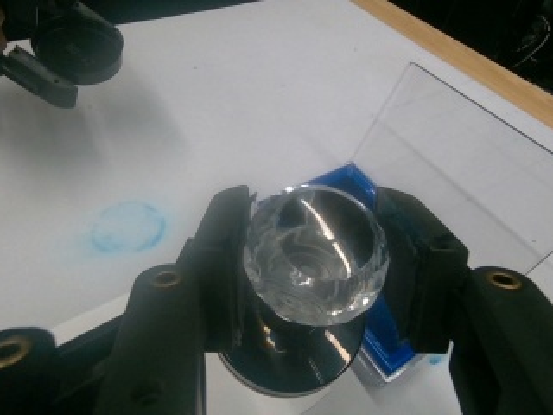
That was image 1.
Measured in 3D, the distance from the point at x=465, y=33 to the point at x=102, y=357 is 164 centimeters.
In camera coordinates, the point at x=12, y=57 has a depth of 22 centimeters.
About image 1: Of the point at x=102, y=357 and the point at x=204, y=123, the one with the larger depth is the point at x=204, y=123.
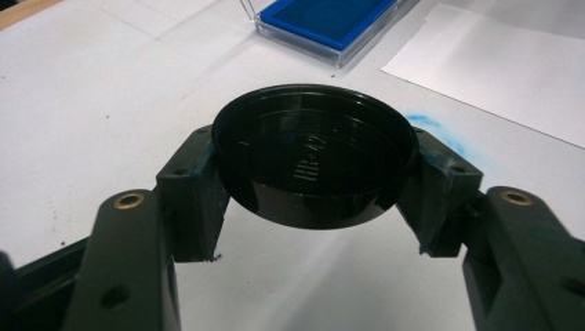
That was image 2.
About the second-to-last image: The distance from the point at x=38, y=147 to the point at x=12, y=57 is 10 centimeters.
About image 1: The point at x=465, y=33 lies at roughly 137 centimeters from the camera.
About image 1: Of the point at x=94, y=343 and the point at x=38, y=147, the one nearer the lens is the point at x=94, y=343.
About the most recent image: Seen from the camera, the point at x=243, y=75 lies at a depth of 23 centimeters.
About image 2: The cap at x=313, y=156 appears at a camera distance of 9 centimeters.
